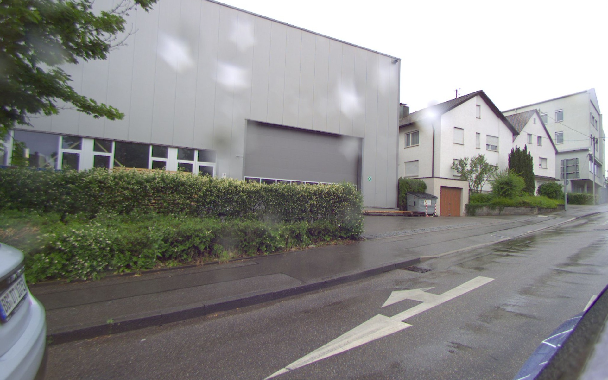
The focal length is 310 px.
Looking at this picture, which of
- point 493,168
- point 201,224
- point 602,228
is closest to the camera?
point 201,224

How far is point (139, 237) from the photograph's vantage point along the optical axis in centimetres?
563

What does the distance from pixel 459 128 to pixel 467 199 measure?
6.93 meters

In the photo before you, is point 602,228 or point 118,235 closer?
point 118,235

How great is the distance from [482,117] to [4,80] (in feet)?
108

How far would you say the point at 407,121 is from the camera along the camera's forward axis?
99.0 ft

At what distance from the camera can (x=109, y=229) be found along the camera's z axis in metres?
6.23

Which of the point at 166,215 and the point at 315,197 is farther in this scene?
the point at 315,197

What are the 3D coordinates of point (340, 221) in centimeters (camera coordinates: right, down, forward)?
(113, 94, 880)

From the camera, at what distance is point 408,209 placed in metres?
22.5

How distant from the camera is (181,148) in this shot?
53.4 ft

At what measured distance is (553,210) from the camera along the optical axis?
23.3 metres

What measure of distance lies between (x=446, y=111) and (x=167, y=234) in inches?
1050

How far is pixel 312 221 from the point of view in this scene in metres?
8.41

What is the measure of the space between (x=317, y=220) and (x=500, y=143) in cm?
2927

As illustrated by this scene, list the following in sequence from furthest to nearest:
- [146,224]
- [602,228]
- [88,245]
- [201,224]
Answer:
[602,228] > [201,224] > [146,224] > [88,245]

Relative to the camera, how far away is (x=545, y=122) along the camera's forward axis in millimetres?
50288

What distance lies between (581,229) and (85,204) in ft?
58.5

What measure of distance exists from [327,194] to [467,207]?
1943cm

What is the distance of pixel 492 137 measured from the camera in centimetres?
2989

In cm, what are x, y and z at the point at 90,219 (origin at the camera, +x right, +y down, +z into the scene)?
(-425, 64, 638)

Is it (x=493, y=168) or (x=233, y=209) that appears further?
(x=493, y=168)

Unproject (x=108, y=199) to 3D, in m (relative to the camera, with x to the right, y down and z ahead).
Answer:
(-4.15, 0.26, 6.80)
